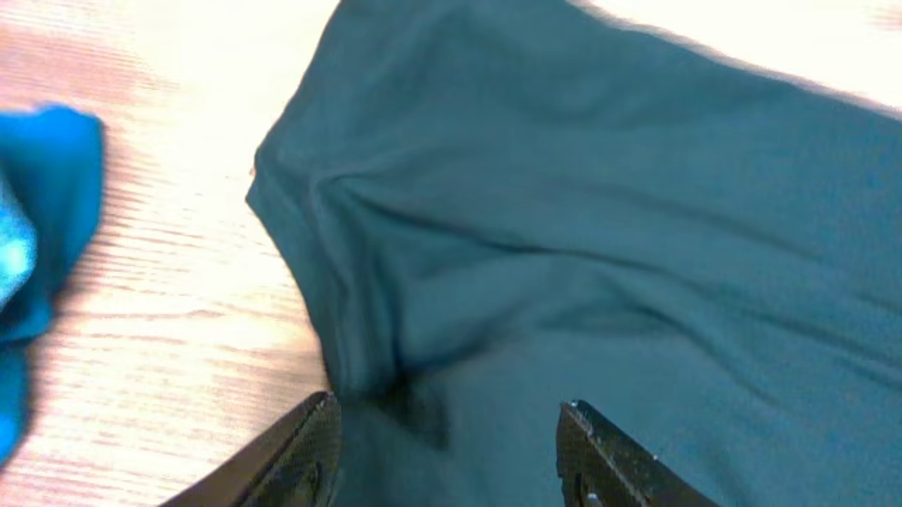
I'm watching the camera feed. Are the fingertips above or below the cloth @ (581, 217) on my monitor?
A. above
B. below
B.
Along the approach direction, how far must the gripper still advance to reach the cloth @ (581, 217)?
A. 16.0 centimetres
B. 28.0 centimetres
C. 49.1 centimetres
A.
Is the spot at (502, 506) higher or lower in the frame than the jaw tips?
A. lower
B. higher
A.
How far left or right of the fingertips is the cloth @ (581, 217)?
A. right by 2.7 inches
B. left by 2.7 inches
A.
